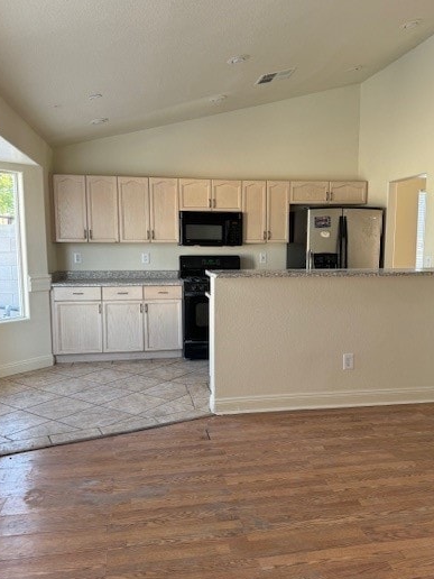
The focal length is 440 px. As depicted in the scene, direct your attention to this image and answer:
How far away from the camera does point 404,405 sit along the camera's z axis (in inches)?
144

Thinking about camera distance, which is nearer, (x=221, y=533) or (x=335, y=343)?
(x=221, y=533)

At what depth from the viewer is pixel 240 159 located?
5.70 metres

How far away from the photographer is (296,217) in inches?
217

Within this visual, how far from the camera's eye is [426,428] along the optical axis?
3196 mm

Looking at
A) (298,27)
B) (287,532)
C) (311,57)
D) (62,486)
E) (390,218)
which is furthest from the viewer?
(390,218)

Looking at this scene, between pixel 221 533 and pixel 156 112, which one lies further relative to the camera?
pixel 156 112

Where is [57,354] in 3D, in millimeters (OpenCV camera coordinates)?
(-1816, 739, 5112)

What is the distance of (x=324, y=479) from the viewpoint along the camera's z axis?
99.1 inches

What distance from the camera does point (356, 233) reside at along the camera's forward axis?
517cm

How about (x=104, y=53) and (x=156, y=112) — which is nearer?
(x=104, y=53)

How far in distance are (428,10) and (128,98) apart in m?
2.60

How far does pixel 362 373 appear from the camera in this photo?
3.66 m

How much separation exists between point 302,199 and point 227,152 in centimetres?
114

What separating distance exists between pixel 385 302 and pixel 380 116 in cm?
286

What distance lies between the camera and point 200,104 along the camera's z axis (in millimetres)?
4861

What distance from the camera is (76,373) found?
4.75 metres

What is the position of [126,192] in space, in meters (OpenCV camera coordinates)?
(-1.06, -1.14, 5.24)

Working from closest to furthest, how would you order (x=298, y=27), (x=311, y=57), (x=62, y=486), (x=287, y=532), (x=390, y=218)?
(x=287, y=532) → (x=62, y=486) → (x=298, y=27) → (x=311, y=57) → (x=390, y=218)

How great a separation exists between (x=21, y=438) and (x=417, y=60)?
5011 millimetres

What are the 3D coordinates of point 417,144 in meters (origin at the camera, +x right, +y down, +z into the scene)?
(2.10, -1.52, 4.55)

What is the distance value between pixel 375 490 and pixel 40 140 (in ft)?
15.0

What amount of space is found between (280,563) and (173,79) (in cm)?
353
